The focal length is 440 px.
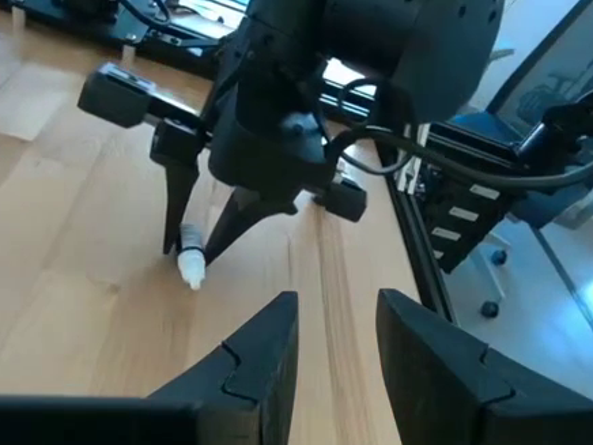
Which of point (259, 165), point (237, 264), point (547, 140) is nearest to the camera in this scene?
point (259, 165)

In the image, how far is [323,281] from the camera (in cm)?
34.6

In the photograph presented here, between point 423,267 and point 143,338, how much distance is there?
10.02 inches

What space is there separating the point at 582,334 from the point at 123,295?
87.08 inches

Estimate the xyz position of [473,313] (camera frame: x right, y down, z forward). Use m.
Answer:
(0.700, 0.361, 1.744)

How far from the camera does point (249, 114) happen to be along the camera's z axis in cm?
20.9

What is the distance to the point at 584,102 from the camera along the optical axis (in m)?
0.570

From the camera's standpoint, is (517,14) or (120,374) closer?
(120,374)

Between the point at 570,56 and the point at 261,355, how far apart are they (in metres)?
2.023

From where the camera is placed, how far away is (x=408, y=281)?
38.8 centimetres

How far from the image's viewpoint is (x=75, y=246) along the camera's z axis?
28.1cm

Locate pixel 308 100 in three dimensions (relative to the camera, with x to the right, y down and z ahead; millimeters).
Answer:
(6, -67, 245)

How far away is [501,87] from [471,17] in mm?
1839

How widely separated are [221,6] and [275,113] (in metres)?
0.537

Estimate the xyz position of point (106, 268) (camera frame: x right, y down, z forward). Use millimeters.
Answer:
(-122, 30, 278)

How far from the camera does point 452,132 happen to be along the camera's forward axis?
61.4 cm

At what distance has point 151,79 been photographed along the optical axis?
0.463 m

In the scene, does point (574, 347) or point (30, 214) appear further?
point (574, 347)

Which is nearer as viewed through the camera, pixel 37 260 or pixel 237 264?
pixel 37 260

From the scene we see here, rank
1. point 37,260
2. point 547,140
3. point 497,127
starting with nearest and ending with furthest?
point 37,260 < point 547,140 < point 497,127

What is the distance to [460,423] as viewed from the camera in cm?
6.2

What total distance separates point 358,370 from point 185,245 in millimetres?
145

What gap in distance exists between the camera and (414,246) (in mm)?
423
